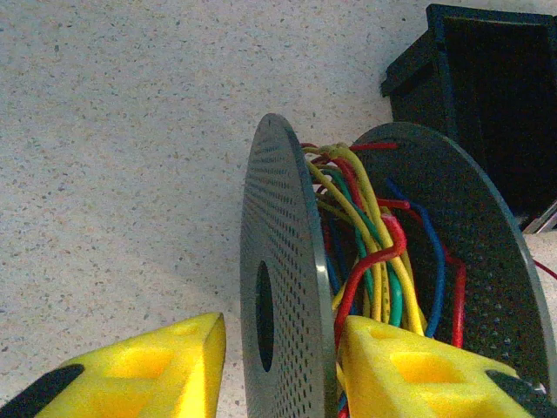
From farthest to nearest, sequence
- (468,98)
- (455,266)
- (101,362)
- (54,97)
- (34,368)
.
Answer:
(468,98) → (54,97) → (34,368) → (455,266) → (101,362)

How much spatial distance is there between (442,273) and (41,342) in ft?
0.861

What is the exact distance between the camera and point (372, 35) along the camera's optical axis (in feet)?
1.073

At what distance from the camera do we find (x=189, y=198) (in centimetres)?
27.0

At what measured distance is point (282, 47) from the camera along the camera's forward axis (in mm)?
303

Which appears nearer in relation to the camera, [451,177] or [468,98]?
[451,177]

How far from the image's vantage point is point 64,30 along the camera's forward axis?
0.859ft

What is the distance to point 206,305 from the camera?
264 mm

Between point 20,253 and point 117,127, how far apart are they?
0.375ft

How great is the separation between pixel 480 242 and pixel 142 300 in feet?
0.749

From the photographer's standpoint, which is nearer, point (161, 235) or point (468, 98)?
point (161, 235)

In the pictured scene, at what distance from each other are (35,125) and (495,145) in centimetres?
40.1

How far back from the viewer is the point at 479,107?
1.096 ft

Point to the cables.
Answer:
(374, 226)

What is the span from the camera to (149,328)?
0.252m

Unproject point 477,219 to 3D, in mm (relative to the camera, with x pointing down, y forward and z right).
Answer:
(4, 115, 68)

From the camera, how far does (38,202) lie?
244 mm

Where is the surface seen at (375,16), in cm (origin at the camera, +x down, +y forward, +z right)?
(-18.9, 33.1, 9.6)
